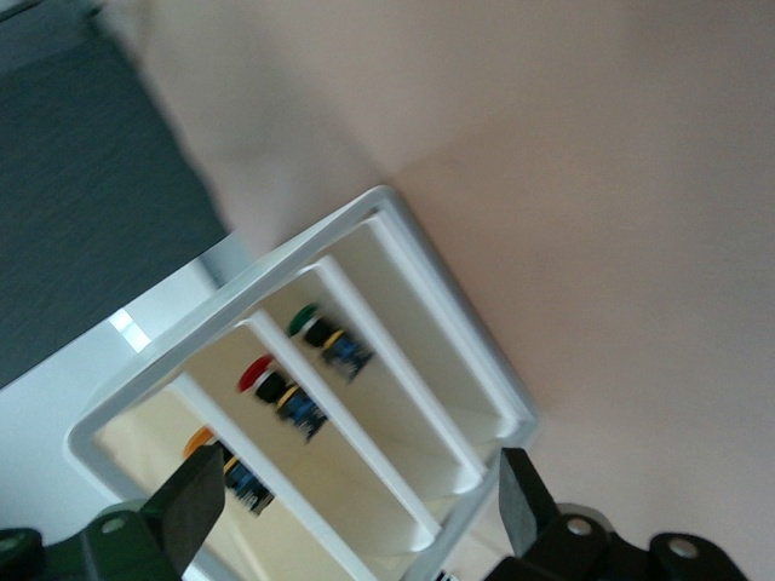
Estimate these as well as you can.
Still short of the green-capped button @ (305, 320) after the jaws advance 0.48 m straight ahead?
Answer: no
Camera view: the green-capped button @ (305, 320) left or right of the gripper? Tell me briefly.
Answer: Relative to the end effector, the green-capped button @ (305, 320) falls on the left.
